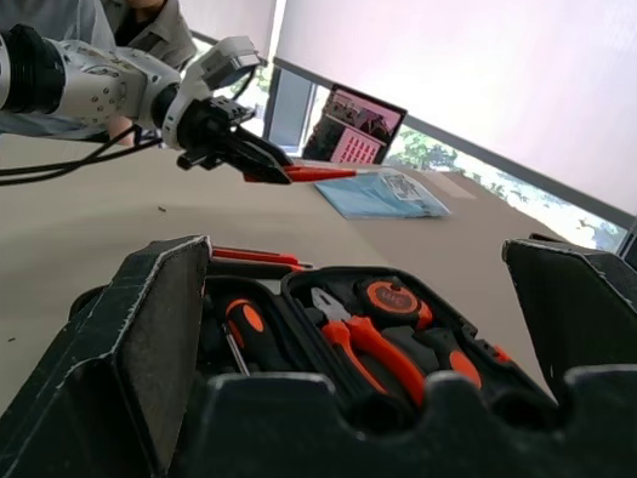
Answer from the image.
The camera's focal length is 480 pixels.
[request] which is deeper the spot at pixel (551, 13) or the spot at pixel (453, 30)
Tell me briefly.
[reply] That's the spot at pixel (453, 30).
[request] which is deeper the spot at pixel (353, 157) or the spot at pixel (118, 325)
Tell me briefly.
[reply] That's the spot at pixel (353, 157).
[request] which is deeper the spot at pixel (74, 339) or the spot at pixel (570, 6)
Tell me briefly.
[reply] That's the spot at pixel (570, 6).
[request] what depth is the spot at pixel (96, 120) at
Round it. Tell me briefly.
[reply] 41 centimetres or so.
